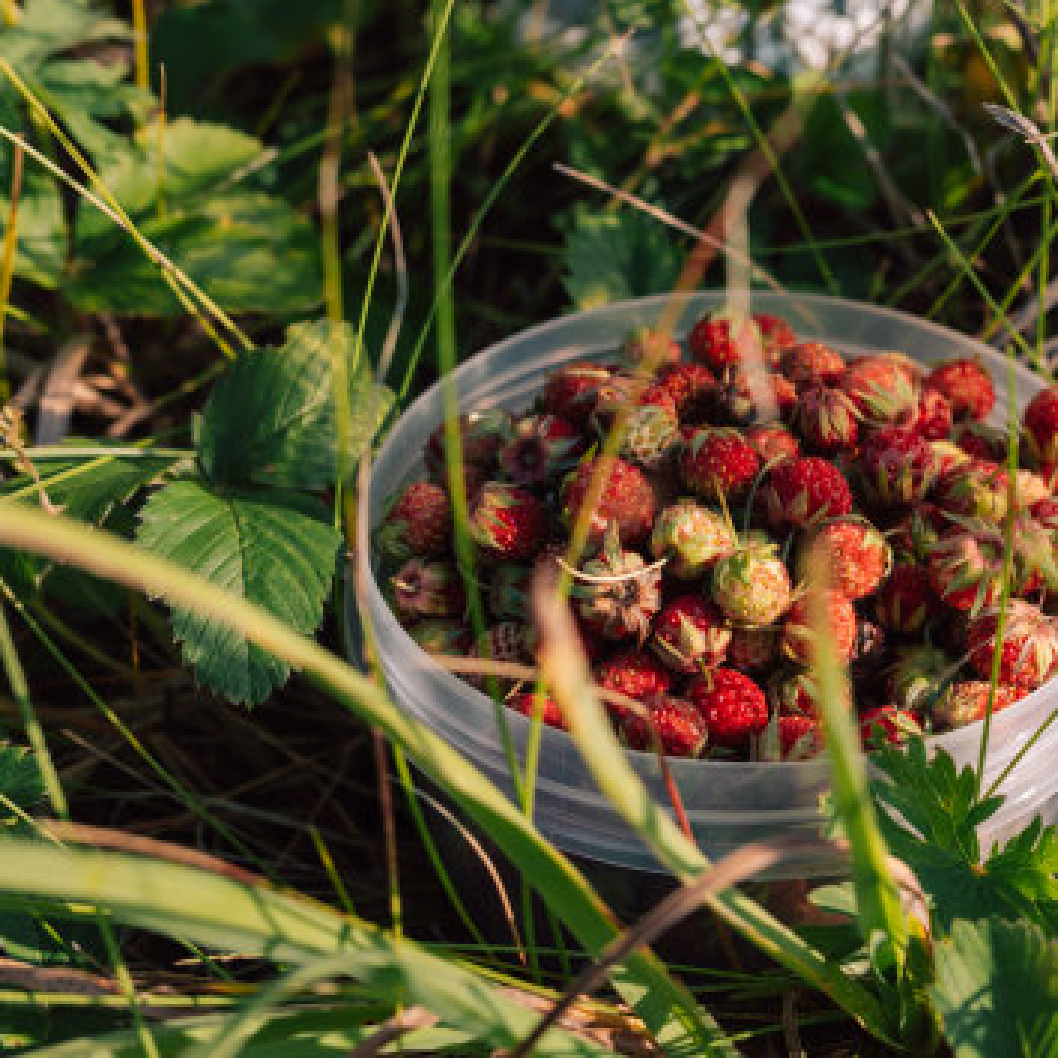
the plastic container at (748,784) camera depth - 31.0 cm
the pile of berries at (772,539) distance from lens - 33.4 cm
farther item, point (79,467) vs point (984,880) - Point (79,467)
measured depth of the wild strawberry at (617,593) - 32.1 cm
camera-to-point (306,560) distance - 33.5 cm
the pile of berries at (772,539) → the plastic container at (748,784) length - 4.1 cm
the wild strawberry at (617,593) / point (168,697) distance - 9.7 cm
